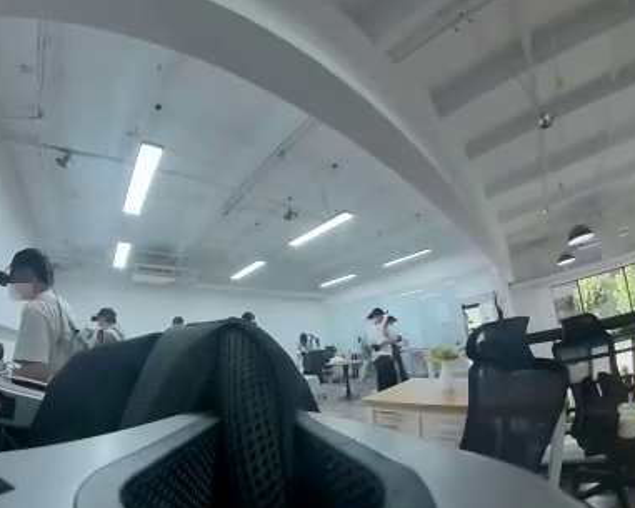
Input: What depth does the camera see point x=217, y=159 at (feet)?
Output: 9.7 ft
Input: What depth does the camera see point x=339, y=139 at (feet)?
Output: 11.1 ft
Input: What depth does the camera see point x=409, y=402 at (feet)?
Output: 4.6 ft
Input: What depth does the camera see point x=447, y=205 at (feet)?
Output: 7.3 ft
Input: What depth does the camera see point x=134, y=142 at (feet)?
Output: 7.3 ft
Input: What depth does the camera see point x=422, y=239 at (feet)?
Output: 22.5 ft
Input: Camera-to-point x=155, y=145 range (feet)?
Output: 5.9 ft
